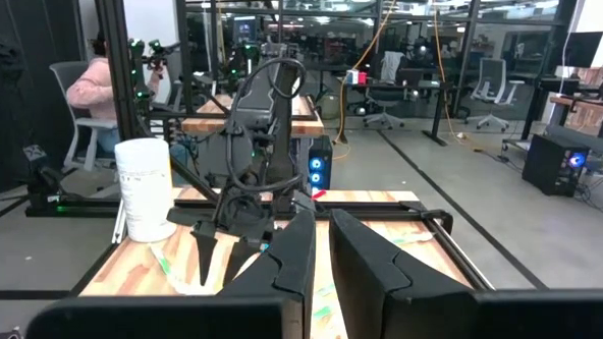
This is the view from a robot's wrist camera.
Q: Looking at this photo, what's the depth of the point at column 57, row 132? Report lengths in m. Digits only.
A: 3.13
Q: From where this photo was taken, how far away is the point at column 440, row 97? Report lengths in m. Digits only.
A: 4.39
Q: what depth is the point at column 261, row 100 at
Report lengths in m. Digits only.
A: 0.53
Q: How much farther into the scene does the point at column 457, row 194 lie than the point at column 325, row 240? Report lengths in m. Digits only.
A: 2.06
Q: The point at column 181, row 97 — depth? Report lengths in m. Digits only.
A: 2.00
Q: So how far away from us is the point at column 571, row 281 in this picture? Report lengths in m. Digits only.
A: 1.83
